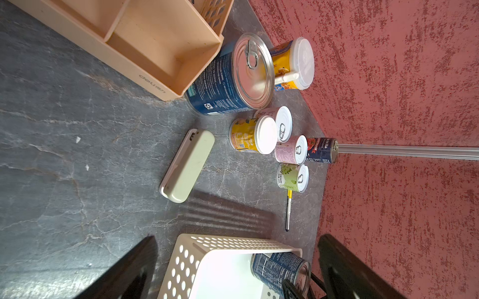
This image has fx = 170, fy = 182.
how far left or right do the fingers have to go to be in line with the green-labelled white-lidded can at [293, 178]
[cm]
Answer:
14.9 cm right or so.
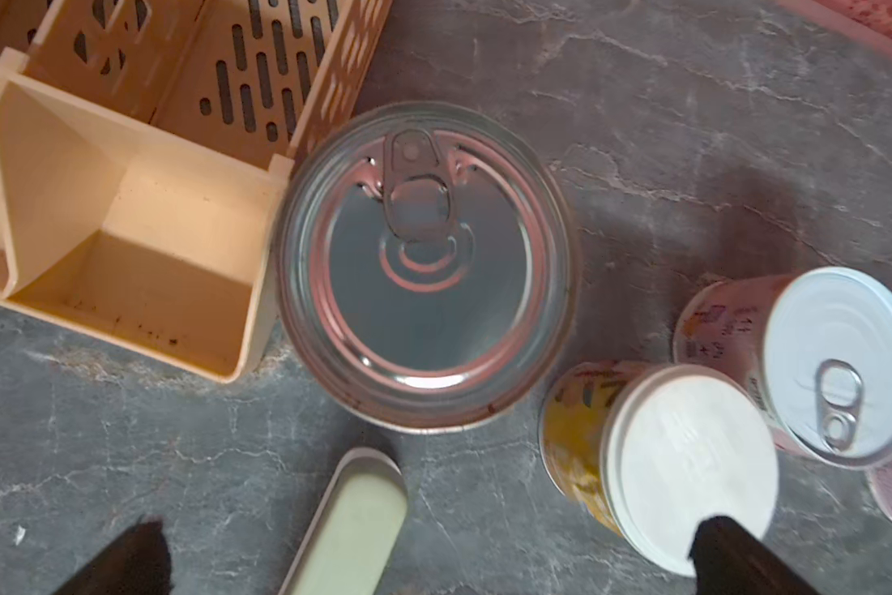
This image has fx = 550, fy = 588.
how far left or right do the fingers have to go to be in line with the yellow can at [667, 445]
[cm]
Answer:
8.3 cm right or so.
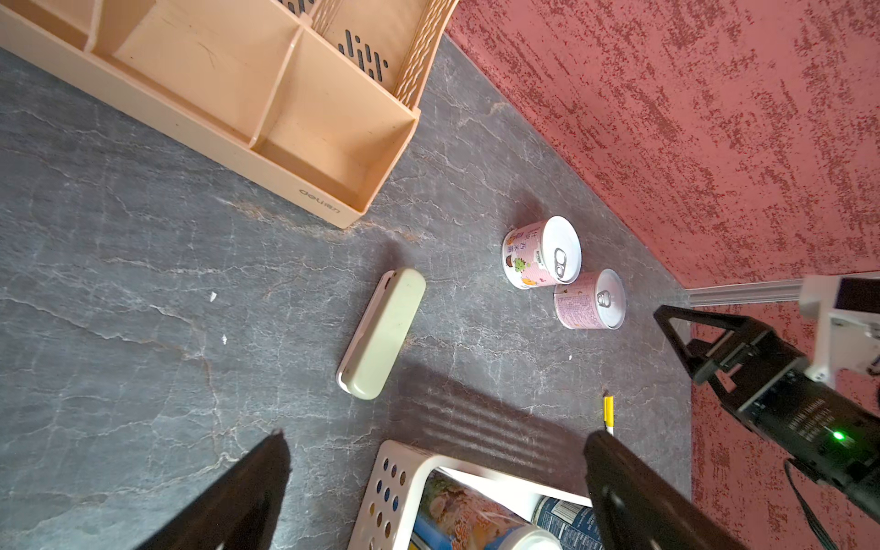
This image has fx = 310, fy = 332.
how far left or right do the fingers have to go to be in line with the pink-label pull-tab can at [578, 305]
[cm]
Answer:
18.9 cm right or so.
